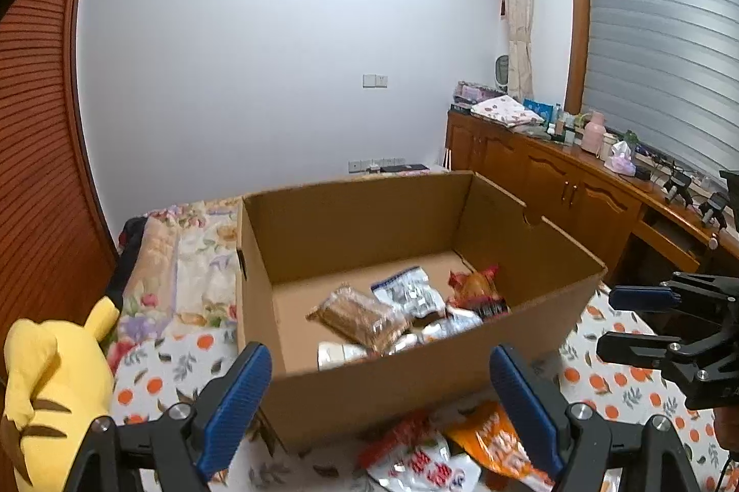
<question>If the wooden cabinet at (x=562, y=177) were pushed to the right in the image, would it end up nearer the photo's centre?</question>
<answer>No.</answer>
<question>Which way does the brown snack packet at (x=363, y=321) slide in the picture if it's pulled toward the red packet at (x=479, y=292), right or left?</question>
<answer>Right.</answer>
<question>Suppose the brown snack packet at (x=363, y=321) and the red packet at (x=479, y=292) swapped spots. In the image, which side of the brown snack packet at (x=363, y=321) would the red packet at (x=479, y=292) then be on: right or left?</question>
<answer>Left.</answer>
